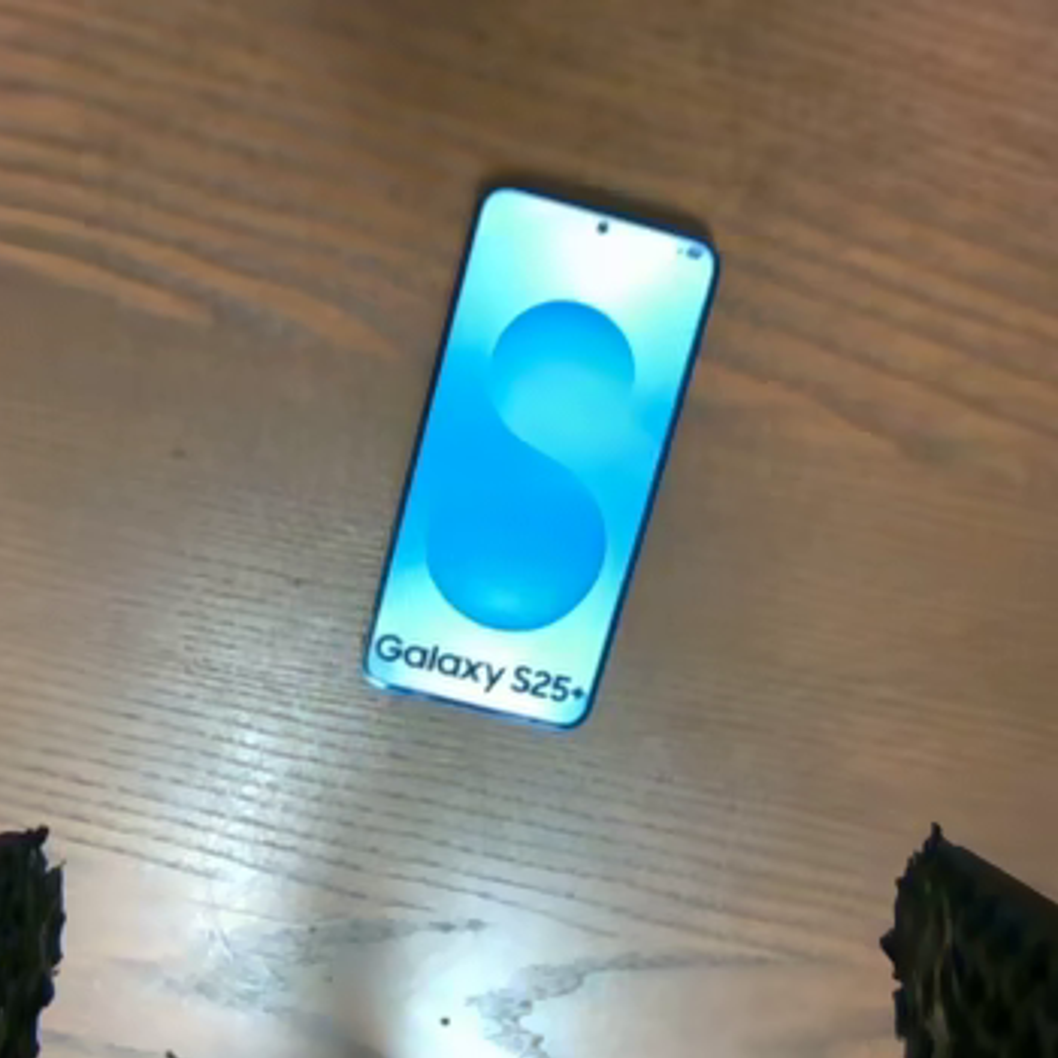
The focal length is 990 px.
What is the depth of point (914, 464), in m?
0.32
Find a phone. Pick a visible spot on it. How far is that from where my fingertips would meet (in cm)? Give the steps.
Where the fingertips would meet: at (475, 893), depth ≈ 9.5 cm
Phone: at (581, 300), depth ≈ 29.2 cm
Forward = object depth - fingertip depth = 29.2 - 9.5 = 19.7 cm
Right of the fingertips ≈ 3.0 cm
Down from the fingertips ≈ -10.7 cm
Straight-line distance = √(forward² + right² + down²) = √(19.7² + 3.0² + (-10.7)²) = 22.6 cm
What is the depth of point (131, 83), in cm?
28.2
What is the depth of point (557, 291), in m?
0.29
